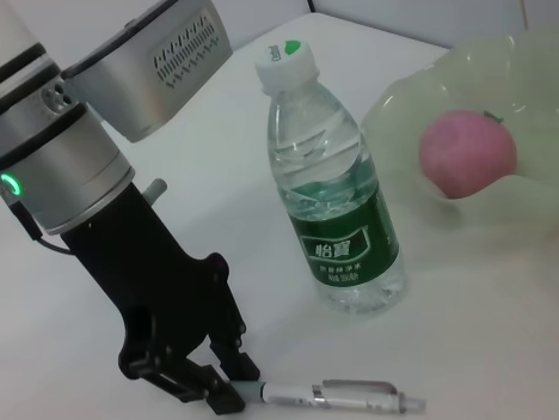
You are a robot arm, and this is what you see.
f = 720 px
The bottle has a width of 58 millimeters.
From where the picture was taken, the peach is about 489 millimeters away.
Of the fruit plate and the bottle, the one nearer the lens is the bottle.
